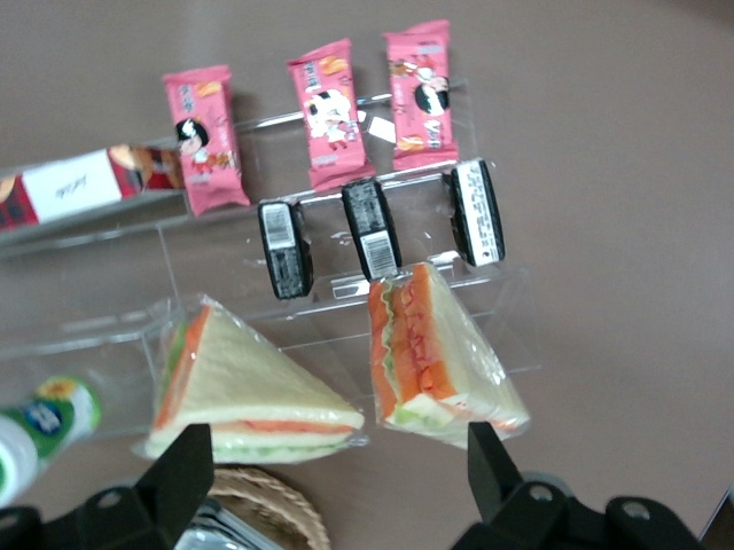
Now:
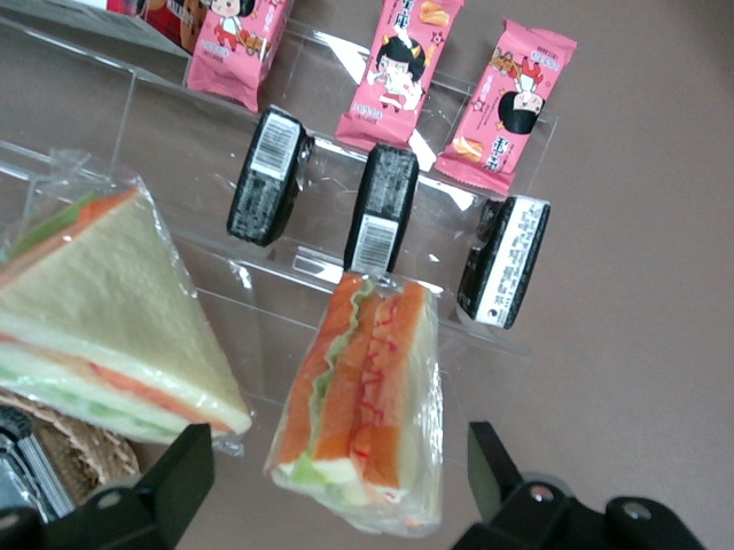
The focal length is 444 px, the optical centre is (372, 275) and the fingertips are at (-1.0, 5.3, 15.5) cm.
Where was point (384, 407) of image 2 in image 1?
[430, 355]
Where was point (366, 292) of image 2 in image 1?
[389, 289]
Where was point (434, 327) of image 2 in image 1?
[445, 287]
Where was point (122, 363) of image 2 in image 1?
[263, 413]
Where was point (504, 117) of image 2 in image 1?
[423, 106]
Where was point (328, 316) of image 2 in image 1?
[372, 318]
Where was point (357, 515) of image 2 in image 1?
[454, 433]
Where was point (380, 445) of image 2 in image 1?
[435, 375]
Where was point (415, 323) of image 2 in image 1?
[429, 292]
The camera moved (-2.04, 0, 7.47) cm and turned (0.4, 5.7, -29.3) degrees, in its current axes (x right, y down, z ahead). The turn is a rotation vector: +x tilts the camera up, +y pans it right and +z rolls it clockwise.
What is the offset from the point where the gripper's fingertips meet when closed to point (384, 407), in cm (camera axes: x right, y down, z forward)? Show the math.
In image 1: (430, 355)
Lens distortion: small
Without the rotation = (430, 355) rotated by (-0.4, -5.7, 29.3) degrees = (340, 365)
Disparity in x = 340 - 384 = -44 px
Pixels from centre = 340 - 372 = -32 px
Depth = (focal length * move right - pixels from centre * move ahead) / disparity = (444 * (-2.04) - (-32) * 7.47) / (-44) = (-905.76 - (-239.04)) / (-44) = -666.72 / (-44) = 15.2 cm
Right of the camera = (x - centre x) * depth / focal length = (384 - 372) * 15.2 / 444 = 0.4 cm
Down from the camera = (y - centre y) * depth / focal length = (407 - 275) * 15.2 / 444 = 4.5 cm
Offset = (right, down, depth) - fingertips = (0.4, 4.5, 15.2) - (-1.0, 5.3, 15.5) = (1.4, -0.8, -0.3) cm
Between the fingers? yes
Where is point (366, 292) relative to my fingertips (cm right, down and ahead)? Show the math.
In image 1: (389, 289)
Lens distortion: small
Without the rotation = (389, 289) rotated by (-0.4, -5.7, 29.3) degrees = (337, 287)
Disparity in x = 337 - 366 = -29 px
Pixels from centre = 337 - 372 = -35 px
Depth = (focal length * move right - pixels from centre * move ahead) / disparity = (444 * (-2.04) - (-35) * 7.47) / (-29) = (-905.76 - (-261.45)) / (-29) = -644.31 / (-29) = 22.2 cm
Right of the camera = (x - centre x) * depth / focal length = (366 - 372) * 22.2 / 444 = -0.3 cm
Down from the camera = (y - centre y) * depth / focal length = (292 - 275) * 22.2 / 444 = 0.8 cm
Offset = (right, down, depth) - fingertips = (-0.3, 0.8, 22.2) - (-1.0, 5.3, 15.5) = (0.7, -4.5, 6.7) cm
Between the fingers? no
